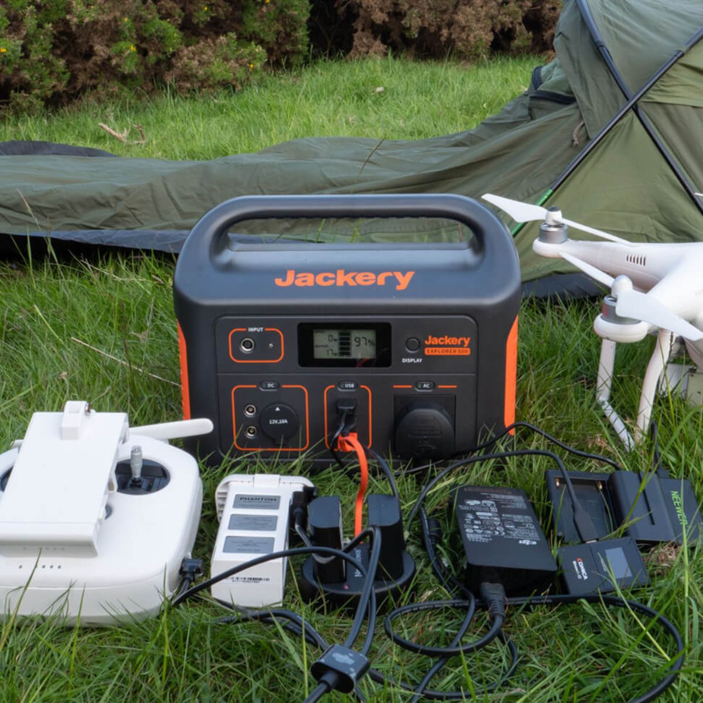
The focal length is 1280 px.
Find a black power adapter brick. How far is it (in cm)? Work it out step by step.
Location: (502, 541)
Endpoints: (468, 485), (535, 591)
Span in pixels = sqrt((535 - 468)^2 + (591 - 485)^2) = 125 px
Real span: about 9.7 cm
Depth = focal length * real span / span in pixels = 1280 * 9.7 / 125 = 99.3 cm
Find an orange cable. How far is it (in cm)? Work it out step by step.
Location: (363, 468)
Endpoints: (352, 432), (361, 531)
Span in pixels = sqrt((361 - 352)^2 + (531 - 432)^2) = 99 px
Real span: about 8.1 cm
Depth = focal length * real span / span in pixels = 1280 * 8.1 / 99 = 104.7 cm
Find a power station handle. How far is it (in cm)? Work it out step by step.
Location: (347, 208)
Endpoints: (197, 222), (495, 217)
Span in pixels = sqrt((495 - 197)^2 + (222 - 217)^2) = 298 px
Real span: about 25.2 cm
Depth = focal length * real span / span in pixels = 1280 * 25.2 / 298 = 108.2 cm
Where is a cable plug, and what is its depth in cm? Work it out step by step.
Location: (340, 668)
Endpoints: (310, 670), (369, 665)
Span in pixels = sqrt((369 - 310)^2 + (670 - 665)^2) = 59 px
Real span: about 3.7 cm
Depth = focal length * real span / span in pixels = 1280 * 3.7 / 59 = 80.3 cm
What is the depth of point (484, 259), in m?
1.082
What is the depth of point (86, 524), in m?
0.915
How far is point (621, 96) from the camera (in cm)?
150.9
